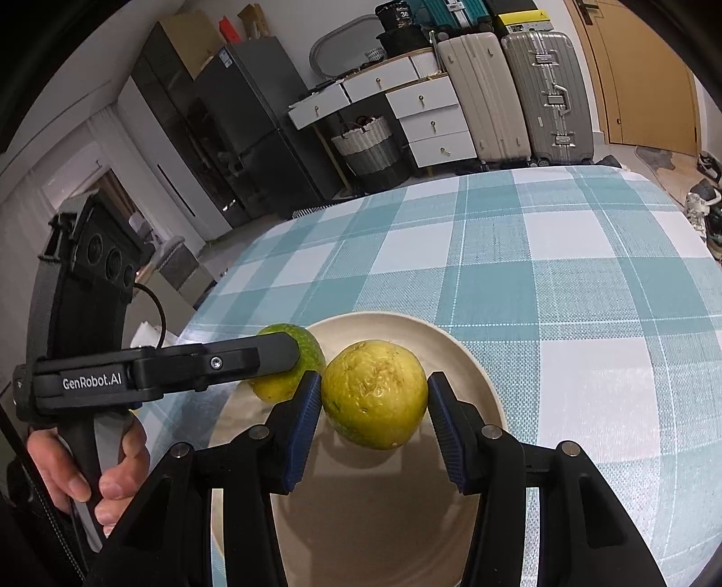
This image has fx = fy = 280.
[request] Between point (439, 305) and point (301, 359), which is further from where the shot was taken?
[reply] point (439, 305)
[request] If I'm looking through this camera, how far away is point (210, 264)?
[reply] 94.5 inches
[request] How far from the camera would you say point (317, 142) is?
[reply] 65.4 inches
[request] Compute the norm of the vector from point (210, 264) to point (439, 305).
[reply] 110.7 inches
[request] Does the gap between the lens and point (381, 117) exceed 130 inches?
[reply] no
